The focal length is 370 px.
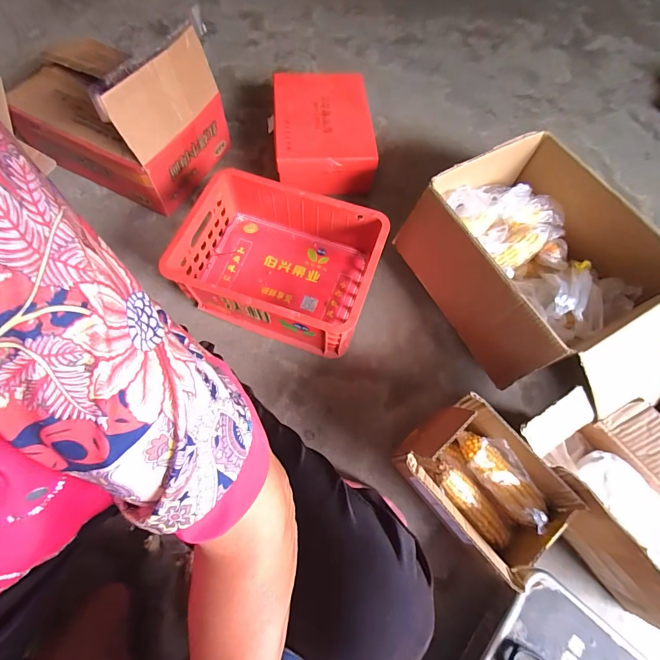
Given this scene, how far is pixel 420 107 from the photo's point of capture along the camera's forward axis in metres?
1.042

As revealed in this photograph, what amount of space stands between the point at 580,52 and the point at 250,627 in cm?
168.8

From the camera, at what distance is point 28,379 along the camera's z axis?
0.129 meters

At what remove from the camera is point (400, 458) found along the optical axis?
2.104 feet

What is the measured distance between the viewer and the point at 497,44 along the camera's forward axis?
1180 millimetres

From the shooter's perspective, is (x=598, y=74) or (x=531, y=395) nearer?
(x=531, y=395)

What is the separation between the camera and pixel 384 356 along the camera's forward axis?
0.759 m

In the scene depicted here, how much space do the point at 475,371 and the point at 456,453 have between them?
21.4 cm

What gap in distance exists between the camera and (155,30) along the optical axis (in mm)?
1144

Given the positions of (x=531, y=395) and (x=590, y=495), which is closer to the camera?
(x=590, y=495)

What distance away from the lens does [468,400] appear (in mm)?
552

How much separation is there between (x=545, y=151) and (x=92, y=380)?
90.1cm

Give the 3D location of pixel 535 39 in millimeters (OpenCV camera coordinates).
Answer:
(669, -947, 1197)

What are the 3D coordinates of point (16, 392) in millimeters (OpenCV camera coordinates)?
(-112, 23, 132)

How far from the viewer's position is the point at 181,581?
1.929 ft

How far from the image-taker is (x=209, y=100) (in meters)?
0.814

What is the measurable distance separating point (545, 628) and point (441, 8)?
1608 millimetres

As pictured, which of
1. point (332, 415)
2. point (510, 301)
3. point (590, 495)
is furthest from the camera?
point (332, 415)

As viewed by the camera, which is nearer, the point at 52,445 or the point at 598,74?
the point at 52,445

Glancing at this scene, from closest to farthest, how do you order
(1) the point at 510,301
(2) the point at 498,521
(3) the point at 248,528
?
(3) the point at 248,528, (2) the point at 498,521, (1) the point at 510,301

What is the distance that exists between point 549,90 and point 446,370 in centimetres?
97.4

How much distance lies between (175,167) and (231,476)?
807mm

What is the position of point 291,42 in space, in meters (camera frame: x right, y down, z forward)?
(-0.121, -0.909, 1.160)
